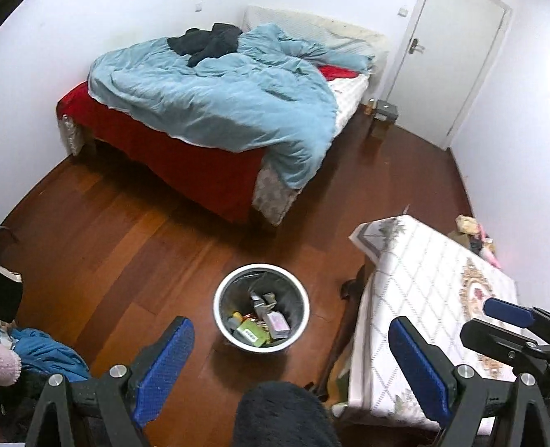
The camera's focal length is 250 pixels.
The distance between the lens and pixel (207, 258) is 38.7 inches.
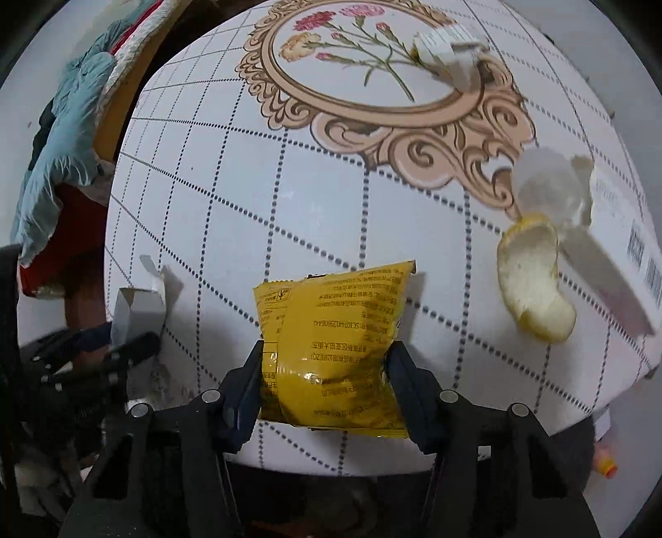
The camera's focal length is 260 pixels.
The distance between the lens and pixel (191, 104) is 7.6 inches.
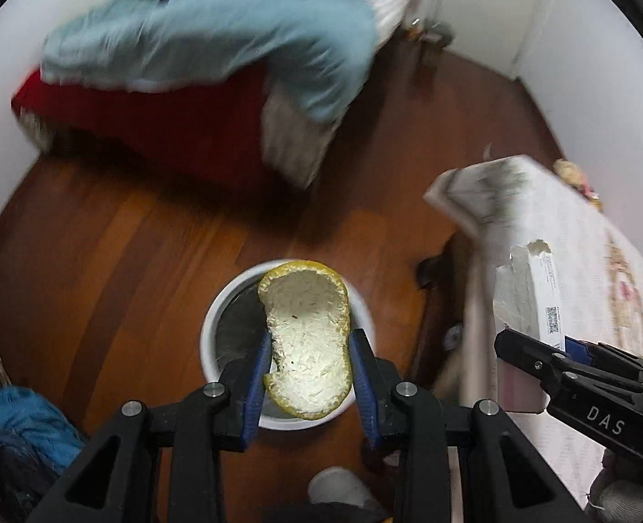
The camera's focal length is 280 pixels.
The distance between the lens and pixel (128, 302) is 24.7 inches.
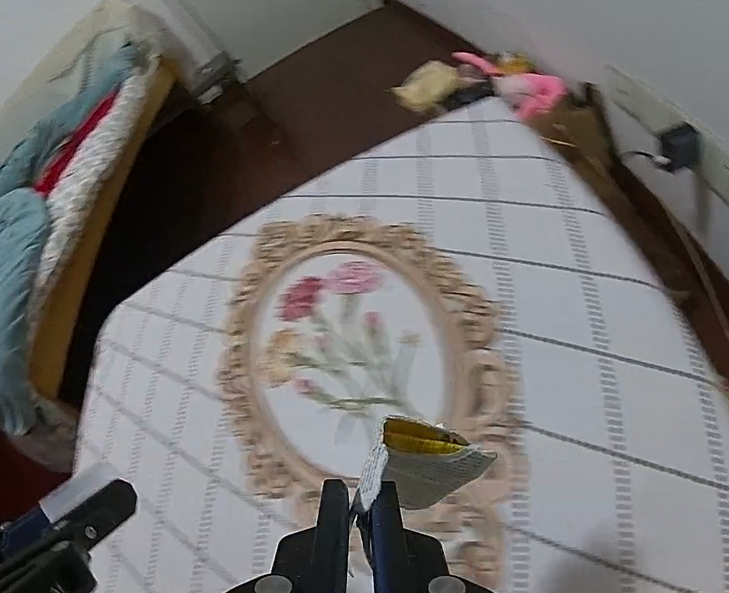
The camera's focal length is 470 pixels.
The distance between the lens and pixel (364, 78) is 65.6 inches.
